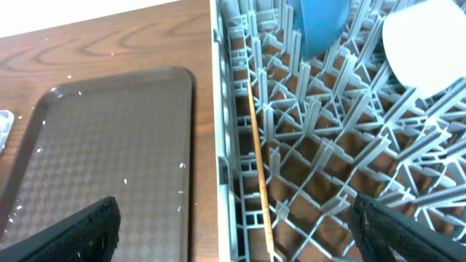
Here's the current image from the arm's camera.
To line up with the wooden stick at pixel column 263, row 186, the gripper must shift right.
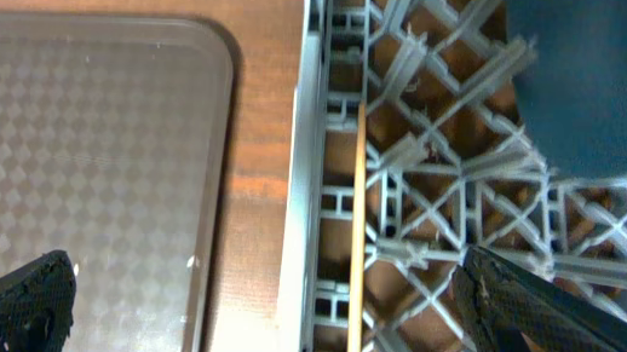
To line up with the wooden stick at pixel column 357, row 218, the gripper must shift right.
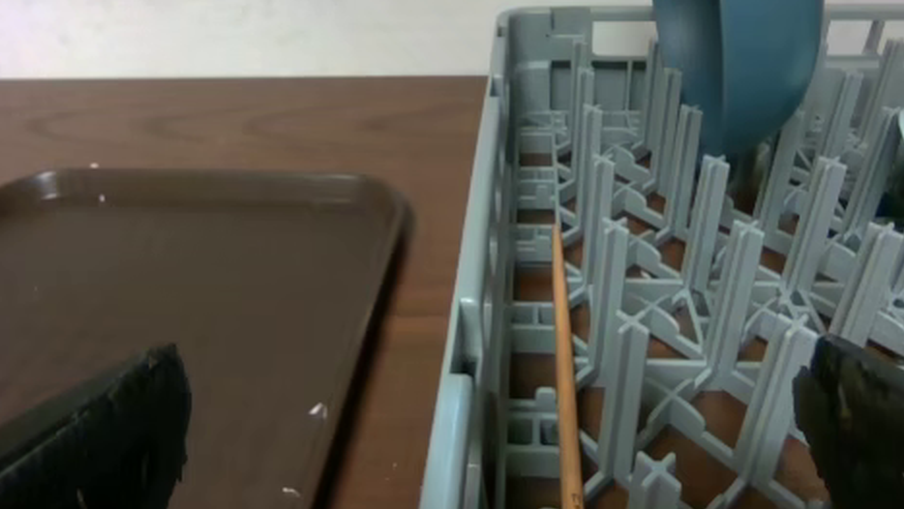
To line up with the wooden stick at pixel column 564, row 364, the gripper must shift right.
